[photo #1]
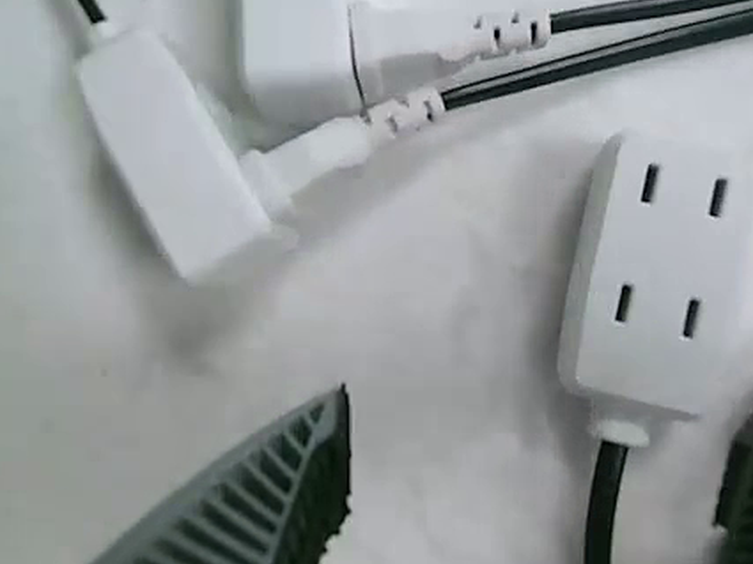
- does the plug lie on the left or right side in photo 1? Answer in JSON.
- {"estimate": "right"}
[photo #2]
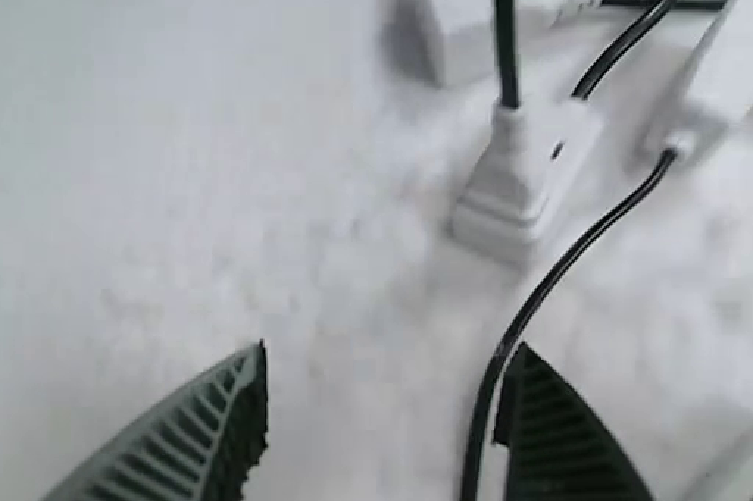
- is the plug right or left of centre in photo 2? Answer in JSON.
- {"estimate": "right"}
